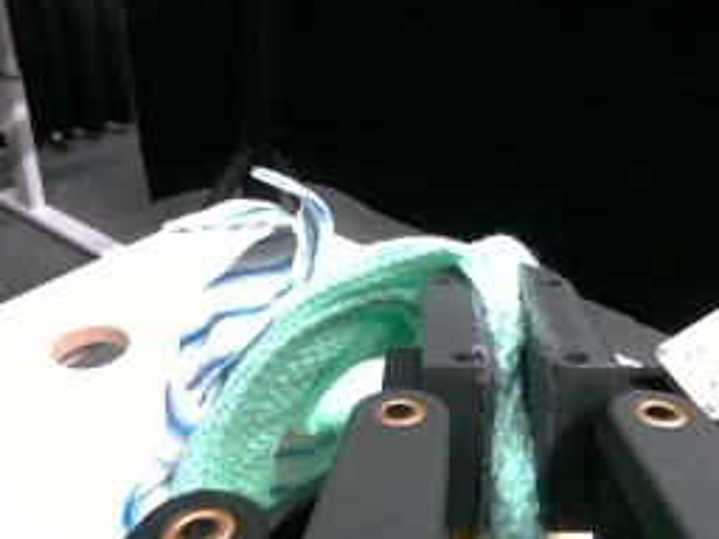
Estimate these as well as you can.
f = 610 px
Looking at this photo, what's the depth of pixel column 571, row 68? I need it in cm. No need to be exact. Write numbers in words. -> one hundred thirteen centimetres
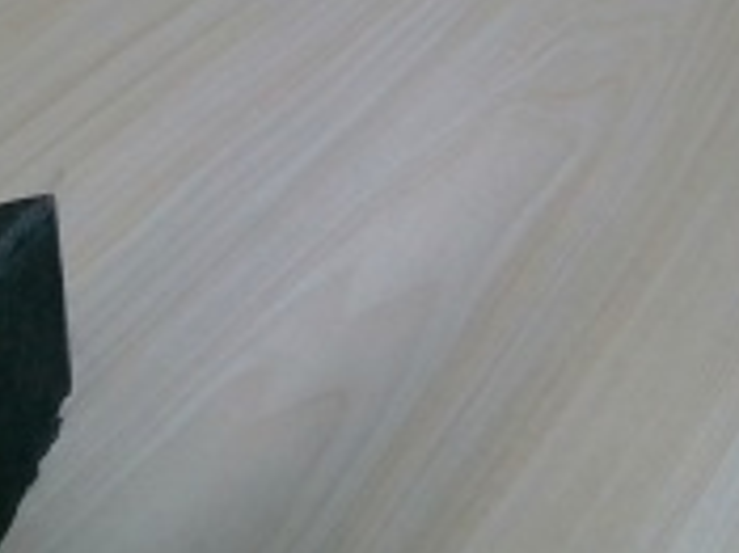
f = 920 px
Looking at this photo, what's the depth of pixel column 133, row 18? I need it in cm. No need to be exact. Write numbers in words. -> thirty-one centimetres
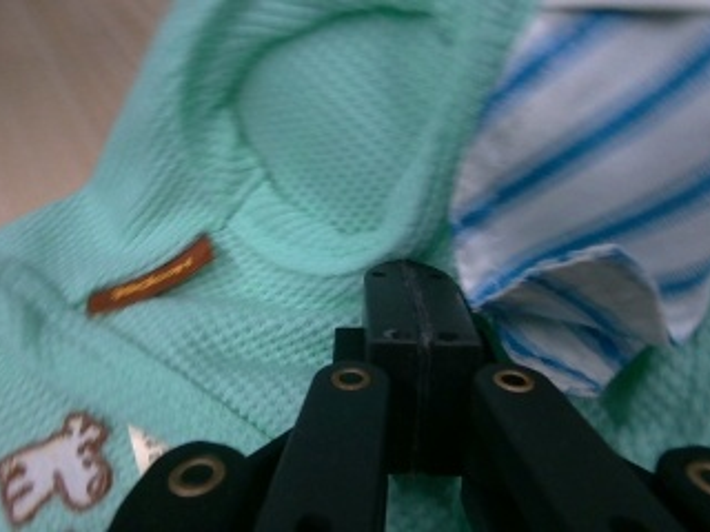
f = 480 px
Looking at this photo, what's the depth of pixel column 129, row 473? I need it in cm. No need to be exact. Write numbers in words. -> ten centimetres
